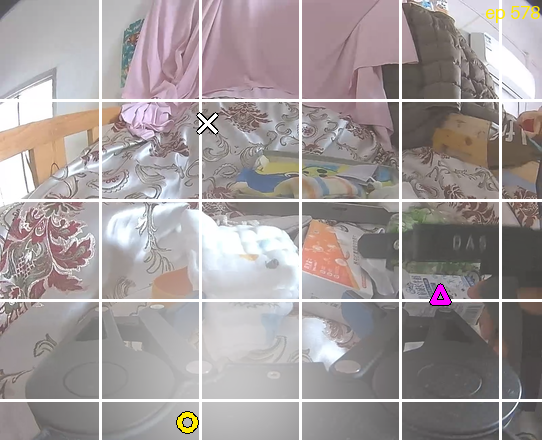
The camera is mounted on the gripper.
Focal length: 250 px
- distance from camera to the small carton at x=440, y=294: 23.1 cm
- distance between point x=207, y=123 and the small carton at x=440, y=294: 70.4 cm
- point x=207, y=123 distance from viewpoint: 67.7 cm
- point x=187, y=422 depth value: 4.0 cm
